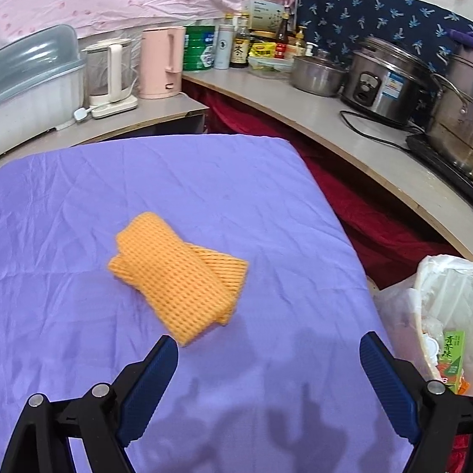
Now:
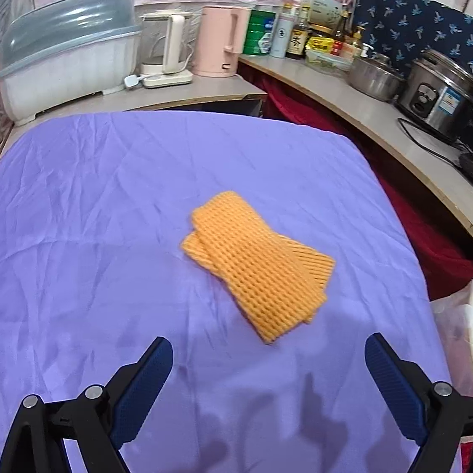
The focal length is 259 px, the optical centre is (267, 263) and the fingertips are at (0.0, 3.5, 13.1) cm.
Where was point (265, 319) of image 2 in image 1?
[177, 325]
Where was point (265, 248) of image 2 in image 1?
[174, 260]
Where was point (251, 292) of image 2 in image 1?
[163, 301]
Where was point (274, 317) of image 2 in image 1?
[184, 321]
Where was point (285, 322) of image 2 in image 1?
[193, 325]
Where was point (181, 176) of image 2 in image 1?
[115, 203]
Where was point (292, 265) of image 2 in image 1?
[197, 273]
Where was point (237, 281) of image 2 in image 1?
[151, 292]
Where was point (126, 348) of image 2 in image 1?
[70, 359]
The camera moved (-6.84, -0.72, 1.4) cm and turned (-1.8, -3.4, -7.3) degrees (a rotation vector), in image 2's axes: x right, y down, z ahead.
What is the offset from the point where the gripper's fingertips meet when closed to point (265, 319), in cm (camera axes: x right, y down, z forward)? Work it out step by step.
In image 1: (177, 325)
Lens distortion: too large to triangulate
Depth by eye ~ 19.7 cm
Right of the camera = (x - centre x) * depth / focal length = (265 - 267) * 19.7 / 259 = -0.2 cm
Down from the camera = (y - centre y) * depth / focal length = (319 - 263) * 19.7 / 259 = 4.3 cm
From the fingertips = (right, down, depth) - fingertips = (-0.2, 4.3, 19.7) - (0.0, 3.5, 13.1) = (-0.2, 0.8, 6.6) cm
Between the fingers? no
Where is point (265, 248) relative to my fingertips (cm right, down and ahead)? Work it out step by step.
In image 1: (174, 260)
Lens distortion: small
Corrected for the turn = (174, 260) rotated by (1.8, 3.4, 7.3) degrees = (192, 241)
Disparity in x = 192 - 265 = -73 px
Pixels from centre = 192 - 267 = -75 px
Depth = (focal length * move right - pixels from centre * move ahead) / disparity = (259 * (-6.84) - (-75) * 1.4) / (-73) = (-1771.56 - (-105)) / (-73) = -1666.56 / (-73) = 22.8 cm
Right of the camera = (x - centre x) * depth / focal length = (265 - 267) * 22.8 / 259 = -0.2 cm
Down from the camera = (y - centre y) * depth / focal length = (248 - 263) * 22.8 / 259 = -1.3 cm
From the fingertips = (right, down, depth) - fingertips = (-0.2, -1.3, 22.8) - (0.0, 3.5, 13.1) = (-0.2, -4.8, 9.7) cm
Between the fingers? no
